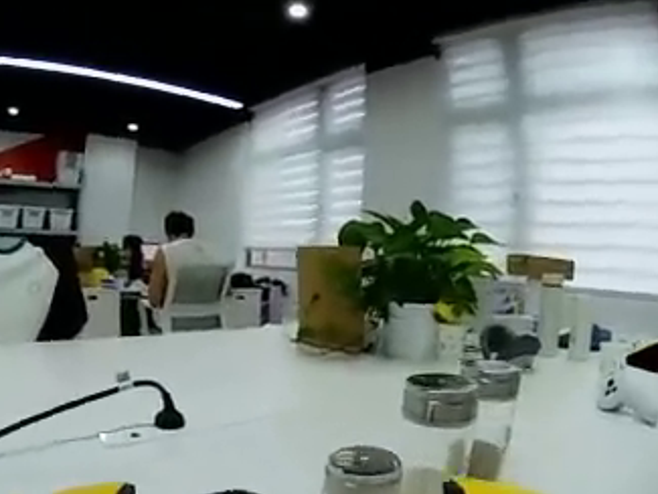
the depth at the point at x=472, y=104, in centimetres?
I'd estimate 265.6 cm.
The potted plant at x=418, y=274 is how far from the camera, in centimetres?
About 93.8 cm from the camera.
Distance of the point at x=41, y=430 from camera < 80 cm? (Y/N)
Y
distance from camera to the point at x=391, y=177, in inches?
Approximately 121.9 in.
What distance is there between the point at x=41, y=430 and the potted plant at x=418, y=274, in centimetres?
Straight line: 78.7 cm.
